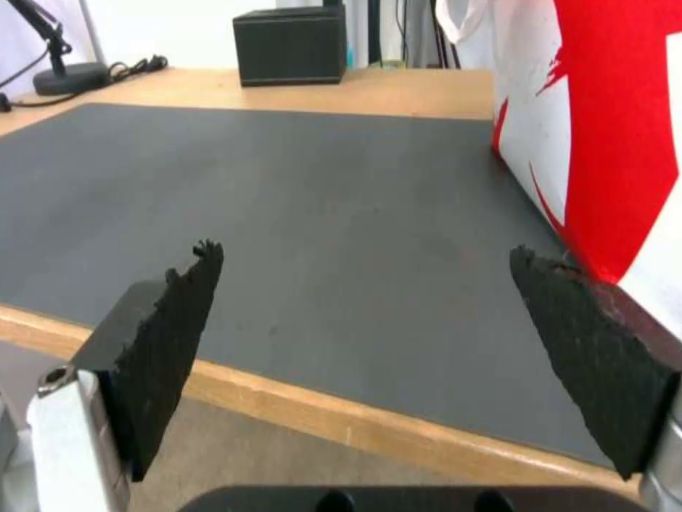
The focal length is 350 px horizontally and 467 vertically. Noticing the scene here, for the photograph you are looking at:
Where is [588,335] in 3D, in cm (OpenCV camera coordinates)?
(6.7, 1.6, 9.5)

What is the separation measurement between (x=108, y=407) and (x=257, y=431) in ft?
3.99

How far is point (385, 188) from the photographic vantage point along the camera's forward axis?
0.38m

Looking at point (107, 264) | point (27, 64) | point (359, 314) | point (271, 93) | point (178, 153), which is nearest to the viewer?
point (359, 314)

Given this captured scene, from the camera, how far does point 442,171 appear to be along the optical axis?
15.81 inches

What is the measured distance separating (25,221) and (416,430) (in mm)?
439

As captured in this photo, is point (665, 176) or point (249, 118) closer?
point (665, 176)

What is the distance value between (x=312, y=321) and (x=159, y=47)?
893 mm

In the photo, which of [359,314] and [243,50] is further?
[243,50]

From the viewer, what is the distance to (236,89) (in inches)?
27.56

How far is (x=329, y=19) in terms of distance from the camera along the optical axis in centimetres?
63.5

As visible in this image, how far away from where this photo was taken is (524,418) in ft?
0.63

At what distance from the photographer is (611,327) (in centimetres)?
8.7

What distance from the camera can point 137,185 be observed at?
0.43 meters

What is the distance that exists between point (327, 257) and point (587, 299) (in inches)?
8.84

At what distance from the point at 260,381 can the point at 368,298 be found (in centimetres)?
9.2

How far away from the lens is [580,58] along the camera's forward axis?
219 mm

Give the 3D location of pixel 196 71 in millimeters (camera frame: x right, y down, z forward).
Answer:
(-348, -335, 846)

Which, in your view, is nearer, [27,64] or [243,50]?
[243,50]

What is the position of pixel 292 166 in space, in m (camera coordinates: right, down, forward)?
(-0.060, -0.083, 0.435)

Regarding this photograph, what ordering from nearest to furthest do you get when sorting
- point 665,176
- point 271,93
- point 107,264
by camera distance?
point 665,176 < point 107,264 < point 271,93

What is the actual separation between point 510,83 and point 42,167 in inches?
23.24

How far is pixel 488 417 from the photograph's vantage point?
0.641ft
